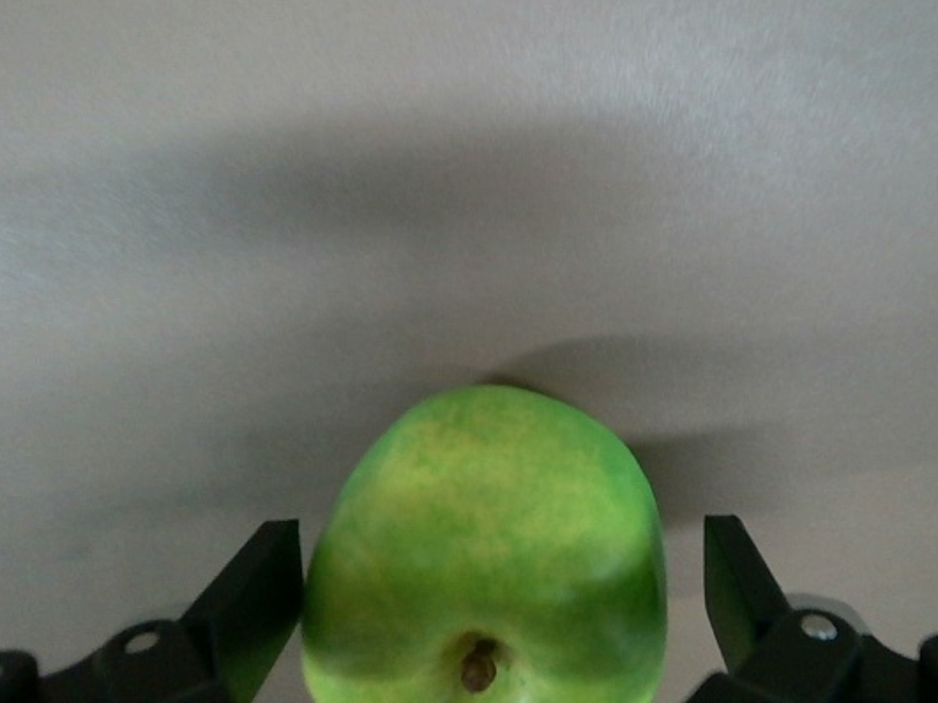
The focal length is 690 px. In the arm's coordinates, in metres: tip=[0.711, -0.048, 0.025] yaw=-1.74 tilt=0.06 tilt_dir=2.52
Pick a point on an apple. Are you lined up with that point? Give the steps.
Apple: pixel (486, 562)
Going straight down, the gripper lands at: (503, 530)
Error right in the picture: about 0.000 m
Error up in the picture: about 0.016 m (measured parallel to the ground, though from here the point appears below the landing spot)
Picture right, in the arm's axes = (cos(yaw), sin(yaw)) = (cos(-1.74), sin(-1.74)) = (-0.168, -0.986)
Picture up, in the arm's axes = (-sin(yaw), cos(yaw)) = (0.986, -0.168)
Move = error right * picture right + error up * picture up = 0.000 * (-0.168, -0.986) + 0.016 * (0.986, -0.168) = (0.016, -0.003) m
Goal = tip + move = (0.711, -0.048) + (0.016, -0.003) = (0.727, -0.051) m
Length of the move = sqrt(0.016^2 + (-0.003)^2) = 0.016 m
Lined up (within 0.02 m)? 0.016 < 0.02, so yes
